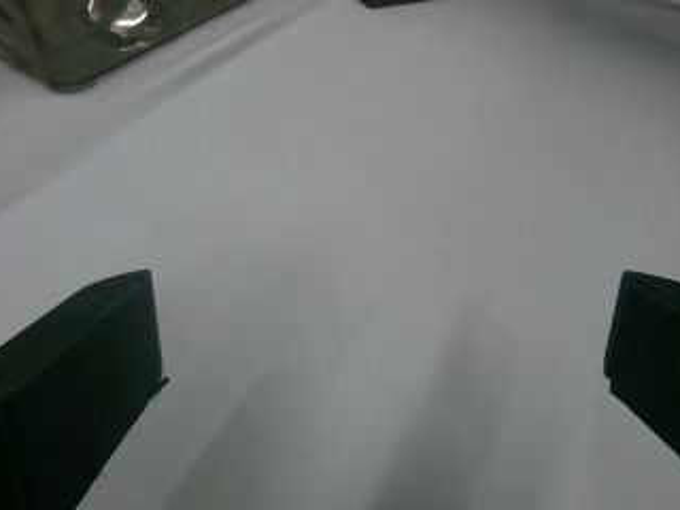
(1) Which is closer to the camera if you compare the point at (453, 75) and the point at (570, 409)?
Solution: point at (570, 409)
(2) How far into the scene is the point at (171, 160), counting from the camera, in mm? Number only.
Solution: 177
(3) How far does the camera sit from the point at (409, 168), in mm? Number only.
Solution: 194
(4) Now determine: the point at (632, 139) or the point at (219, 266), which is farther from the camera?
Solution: point at (632, 139)
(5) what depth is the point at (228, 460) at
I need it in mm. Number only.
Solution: 115
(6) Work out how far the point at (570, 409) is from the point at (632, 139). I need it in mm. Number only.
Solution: 165
